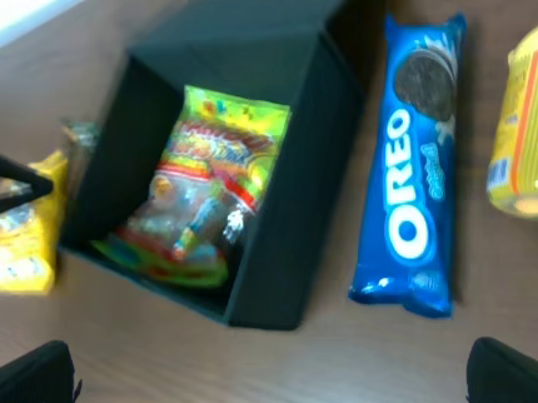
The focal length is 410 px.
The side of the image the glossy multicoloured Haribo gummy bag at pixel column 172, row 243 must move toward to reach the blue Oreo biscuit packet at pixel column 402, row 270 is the right.
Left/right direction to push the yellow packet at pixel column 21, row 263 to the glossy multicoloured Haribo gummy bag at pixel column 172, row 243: right.
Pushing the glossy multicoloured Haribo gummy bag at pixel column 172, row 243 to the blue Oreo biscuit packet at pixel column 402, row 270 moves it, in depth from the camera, closer
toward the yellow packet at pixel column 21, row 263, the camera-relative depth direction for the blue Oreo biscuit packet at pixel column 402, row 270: farther
